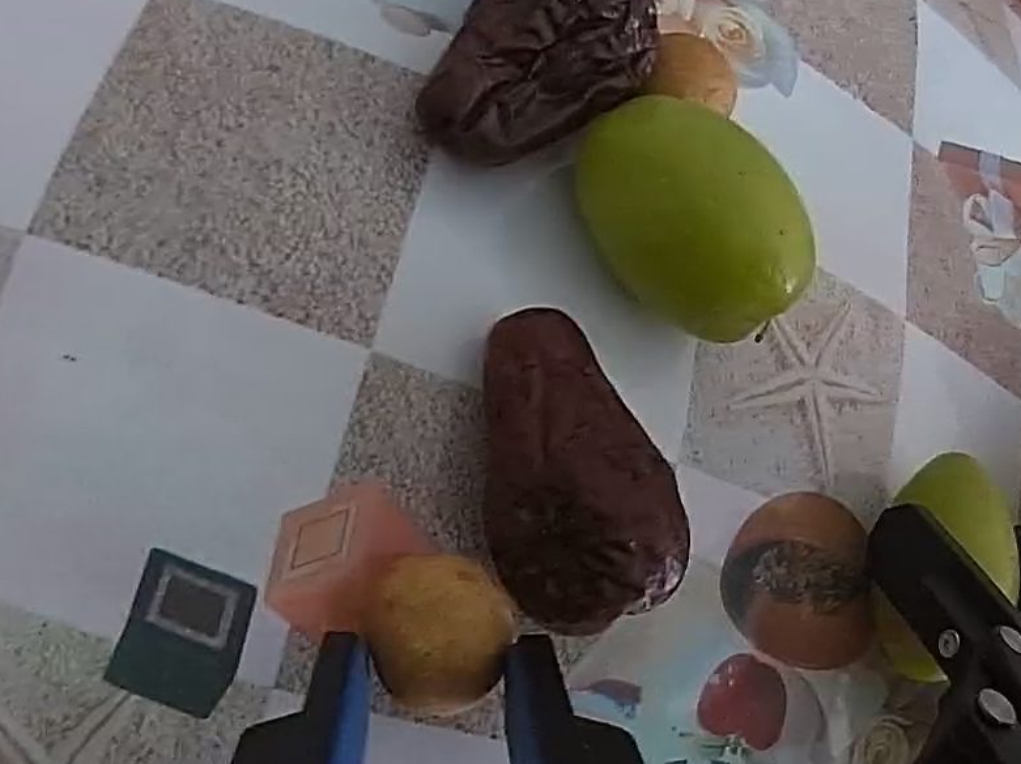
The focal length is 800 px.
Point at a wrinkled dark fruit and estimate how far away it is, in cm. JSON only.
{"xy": [583, 506], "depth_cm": 12.1}
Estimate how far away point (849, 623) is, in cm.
17.0
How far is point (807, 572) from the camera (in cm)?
16.8
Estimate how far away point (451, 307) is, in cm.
14.9
